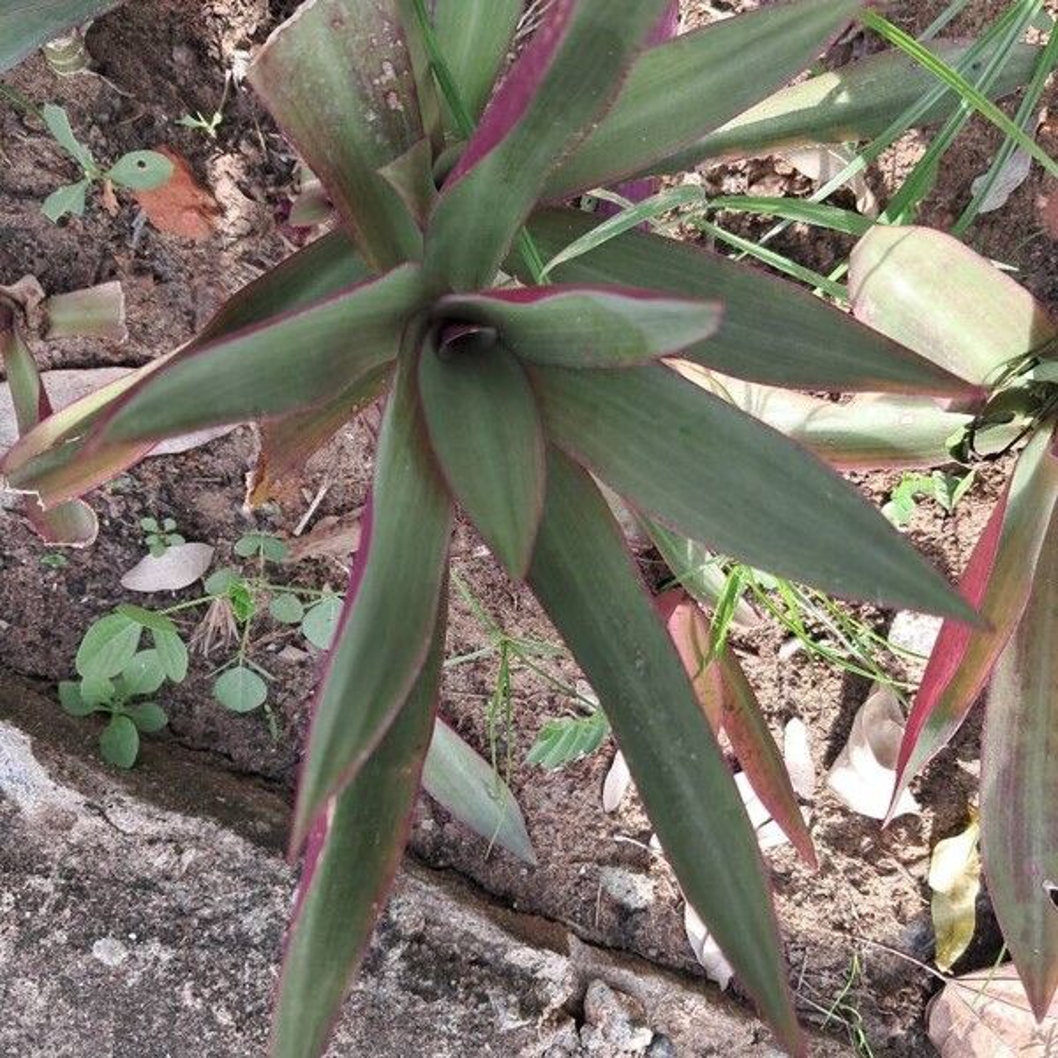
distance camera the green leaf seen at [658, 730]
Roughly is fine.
The green leaf seen at [658, 730] appears at a camera distance of 58 centimeters.

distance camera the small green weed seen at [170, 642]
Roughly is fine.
The small green weed seen at [170, 642] appears at a camera distance of 76 centimeters.

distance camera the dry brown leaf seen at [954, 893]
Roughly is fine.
The dry brown leaf seen at [954, 893] appears at a camera distance of 80 centimeters.

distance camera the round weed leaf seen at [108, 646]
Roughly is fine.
The round weed leaf seen at [108, 646] appears at a camera distance of 76 centimeters.

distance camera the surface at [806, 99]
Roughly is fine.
The surface at [806, 99] appears at a camera distance of 69 centimeters.

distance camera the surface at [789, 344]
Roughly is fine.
The surface at [789, 344] appears at a camera distance of 59 centimeters.

